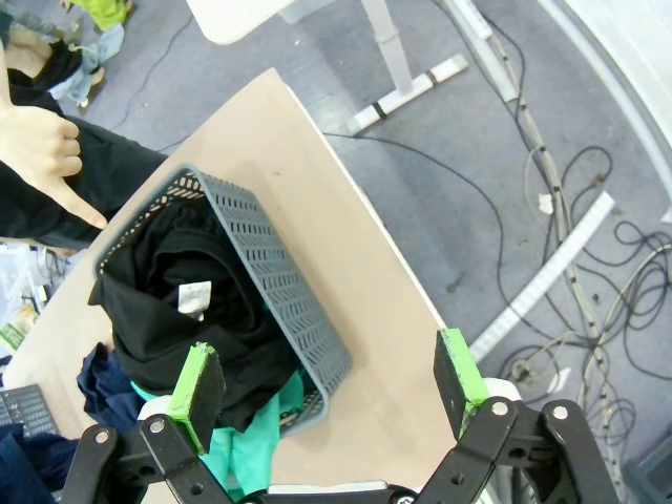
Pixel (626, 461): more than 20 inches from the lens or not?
yes
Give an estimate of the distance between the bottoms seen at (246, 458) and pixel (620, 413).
approx. 55.4 inches
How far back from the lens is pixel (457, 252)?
approx. 49.4 inches
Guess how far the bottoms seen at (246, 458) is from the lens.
approx. 13.4 inches
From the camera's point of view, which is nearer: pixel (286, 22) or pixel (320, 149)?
pixel (320, 149)
